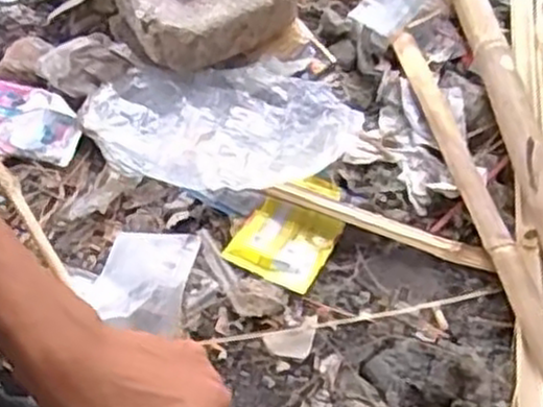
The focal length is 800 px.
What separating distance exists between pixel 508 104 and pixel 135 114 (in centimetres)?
44.2

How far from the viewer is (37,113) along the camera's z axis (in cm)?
96.3

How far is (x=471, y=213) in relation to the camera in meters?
0.91

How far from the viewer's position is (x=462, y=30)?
1039 millimetres

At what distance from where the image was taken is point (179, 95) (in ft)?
3.25

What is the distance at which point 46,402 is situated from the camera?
414 millimetres

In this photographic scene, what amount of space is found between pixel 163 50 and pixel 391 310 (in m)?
0.41

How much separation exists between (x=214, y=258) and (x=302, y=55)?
316mm

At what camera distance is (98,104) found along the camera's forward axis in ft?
3.17

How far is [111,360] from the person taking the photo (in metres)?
0.42

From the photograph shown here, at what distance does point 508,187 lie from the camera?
0.94 metres

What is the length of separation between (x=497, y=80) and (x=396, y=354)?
36.0 cm

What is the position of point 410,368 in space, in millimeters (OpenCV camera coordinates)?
(137, 164, 808)

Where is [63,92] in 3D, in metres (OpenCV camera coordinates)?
(-0.259, -0.138, 0.974)

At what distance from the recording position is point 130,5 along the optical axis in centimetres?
98.4

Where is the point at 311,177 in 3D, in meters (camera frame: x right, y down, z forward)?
(0.045, -0.030, 0.929)
